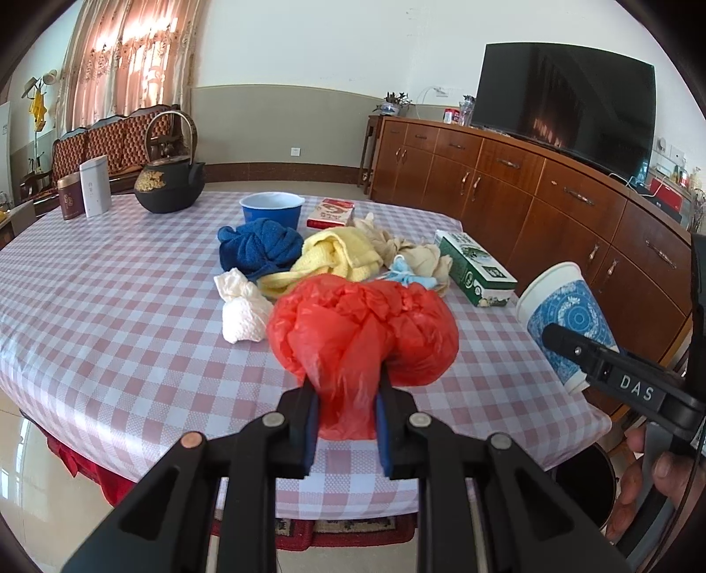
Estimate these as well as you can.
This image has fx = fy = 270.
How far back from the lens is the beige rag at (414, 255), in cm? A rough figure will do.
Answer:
29 centimetres
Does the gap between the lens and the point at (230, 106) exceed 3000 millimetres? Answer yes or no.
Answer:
no
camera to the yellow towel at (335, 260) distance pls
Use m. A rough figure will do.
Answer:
0.23 metres
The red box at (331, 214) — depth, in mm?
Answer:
354 millimetres
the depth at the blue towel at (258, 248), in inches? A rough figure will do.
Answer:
10 inches
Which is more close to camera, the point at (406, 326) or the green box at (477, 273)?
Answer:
the point at (406, 326)
